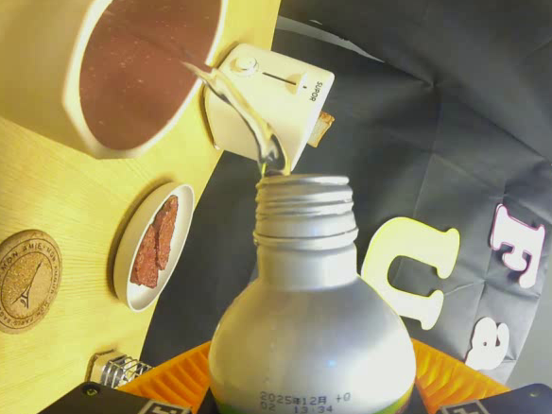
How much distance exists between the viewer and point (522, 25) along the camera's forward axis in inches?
18.23

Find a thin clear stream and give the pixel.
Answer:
(246, 116)

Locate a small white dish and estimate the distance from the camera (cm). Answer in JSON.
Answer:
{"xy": [154, 246], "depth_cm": 34.3}

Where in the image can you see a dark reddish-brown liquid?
(146, 55)

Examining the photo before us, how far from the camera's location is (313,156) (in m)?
0.74

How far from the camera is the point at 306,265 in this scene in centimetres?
8.1

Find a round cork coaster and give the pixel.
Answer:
(21, 281)

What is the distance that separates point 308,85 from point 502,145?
3.238 feet

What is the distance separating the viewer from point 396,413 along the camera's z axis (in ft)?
0.23

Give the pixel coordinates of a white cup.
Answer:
[99,50]

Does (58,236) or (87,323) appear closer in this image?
(58,236)

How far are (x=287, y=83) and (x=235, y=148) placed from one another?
0.17 m

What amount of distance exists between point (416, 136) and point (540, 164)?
29.08 inches

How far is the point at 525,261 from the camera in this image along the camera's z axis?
0.85 m

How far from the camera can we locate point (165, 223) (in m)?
0.35

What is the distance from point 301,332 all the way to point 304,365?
0.034 feet

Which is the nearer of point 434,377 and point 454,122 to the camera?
point 434,377

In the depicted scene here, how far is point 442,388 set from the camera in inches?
2.90

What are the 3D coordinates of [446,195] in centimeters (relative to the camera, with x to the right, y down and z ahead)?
(49.5, -4.2, 80.8)

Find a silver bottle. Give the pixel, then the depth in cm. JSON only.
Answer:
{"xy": [312, 353], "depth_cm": 7.0}

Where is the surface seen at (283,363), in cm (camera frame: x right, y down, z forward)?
(0.1, 4.6, 7.0)

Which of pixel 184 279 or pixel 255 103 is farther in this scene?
pixel 184 279

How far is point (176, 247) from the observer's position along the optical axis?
0.41 m
